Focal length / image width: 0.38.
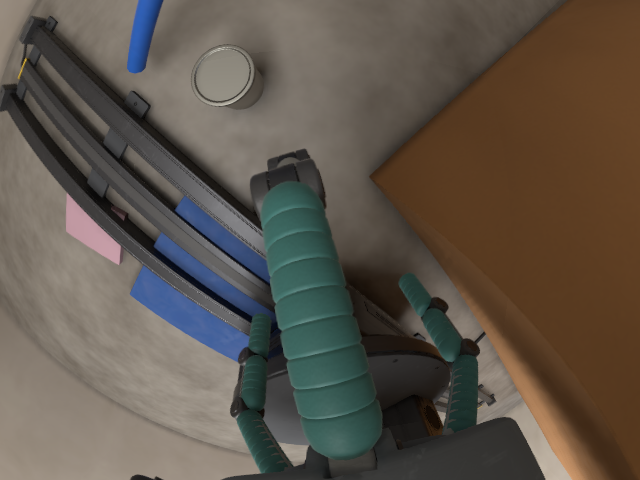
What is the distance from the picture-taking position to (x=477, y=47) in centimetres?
31.9

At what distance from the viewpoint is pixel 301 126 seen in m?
0.383

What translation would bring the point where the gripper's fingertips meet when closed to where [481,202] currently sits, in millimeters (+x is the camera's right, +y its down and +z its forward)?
(151, -54, 19)

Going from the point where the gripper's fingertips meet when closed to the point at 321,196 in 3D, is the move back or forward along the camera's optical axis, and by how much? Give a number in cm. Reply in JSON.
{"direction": "back", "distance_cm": 11.5}

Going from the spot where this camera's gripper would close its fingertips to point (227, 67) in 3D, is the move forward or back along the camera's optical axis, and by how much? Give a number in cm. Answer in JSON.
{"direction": "forward", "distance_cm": 5.5}

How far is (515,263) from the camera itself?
135 mm

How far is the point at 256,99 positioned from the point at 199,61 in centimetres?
12.7

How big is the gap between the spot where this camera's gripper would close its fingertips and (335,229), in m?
0.307

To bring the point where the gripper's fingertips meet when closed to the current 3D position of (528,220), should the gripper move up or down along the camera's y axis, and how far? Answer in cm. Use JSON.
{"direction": "up", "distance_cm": 3.4}

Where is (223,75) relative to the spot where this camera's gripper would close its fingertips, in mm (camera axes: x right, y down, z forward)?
(-121, -220, 60)

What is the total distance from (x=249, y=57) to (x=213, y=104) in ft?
0.241

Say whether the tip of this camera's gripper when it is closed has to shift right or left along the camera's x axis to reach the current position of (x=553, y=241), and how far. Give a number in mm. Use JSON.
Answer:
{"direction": "right", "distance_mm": 163}

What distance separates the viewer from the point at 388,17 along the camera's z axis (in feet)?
0.970

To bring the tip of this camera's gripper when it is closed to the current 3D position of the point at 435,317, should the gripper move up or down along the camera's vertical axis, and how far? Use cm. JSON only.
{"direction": "down", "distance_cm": 3.2}

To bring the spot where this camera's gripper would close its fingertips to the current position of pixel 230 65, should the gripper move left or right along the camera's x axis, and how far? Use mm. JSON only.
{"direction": "left", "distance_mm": 112}

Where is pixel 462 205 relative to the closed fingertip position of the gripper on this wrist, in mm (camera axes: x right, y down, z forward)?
(140, -53, 37)

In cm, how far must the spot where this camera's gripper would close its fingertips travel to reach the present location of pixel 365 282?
39.4

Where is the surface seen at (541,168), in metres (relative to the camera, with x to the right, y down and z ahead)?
(0.204, -0.066, 0.151)

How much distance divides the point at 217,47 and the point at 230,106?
0.094 meters

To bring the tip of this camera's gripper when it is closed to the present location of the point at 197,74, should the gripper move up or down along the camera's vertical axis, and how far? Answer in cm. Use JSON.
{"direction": "up", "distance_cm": 22.6}
